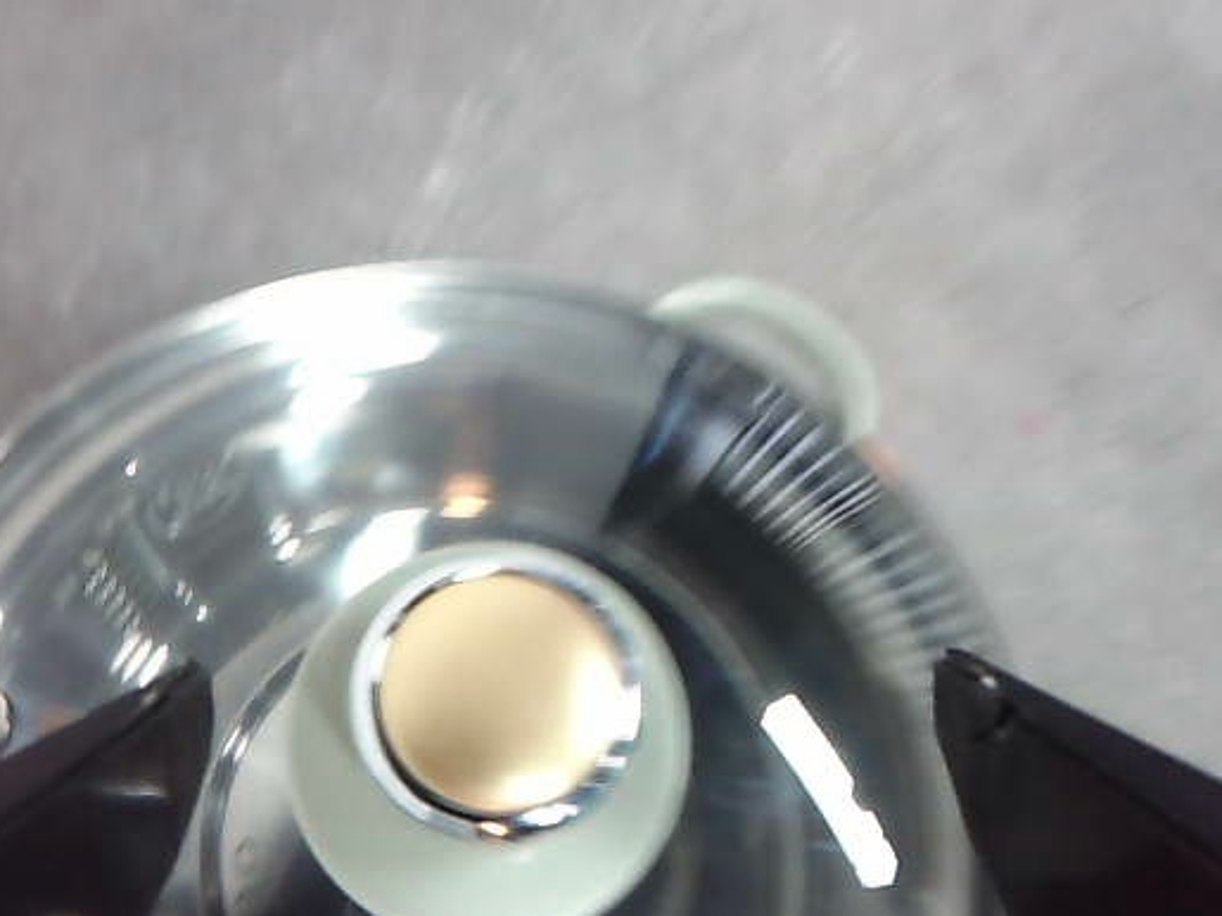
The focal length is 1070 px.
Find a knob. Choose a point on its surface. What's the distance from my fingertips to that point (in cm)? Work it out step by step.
Where the fingertips would meet: at (574, 691), depth ~ 13.3 cm
Knob: at (504, 734), depth ~ 16.8 cm
Forward = object depth - fingertip depth = 16.8 - 13.3 = 3.5 cm
Right of the fingertips ~ -1.1 cm
Down from the fingertips ~ 1.4 cm
Straight-line distance = sqrt(forward**2 + right**2 + down**2) = sqrt(3.5**2 + (-1.1)**2 + 1.4**2) = 3.9 cm
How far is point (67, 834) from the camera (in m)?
0.099
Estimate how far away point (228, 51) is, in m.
0.476
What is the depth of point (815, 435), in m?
0.270
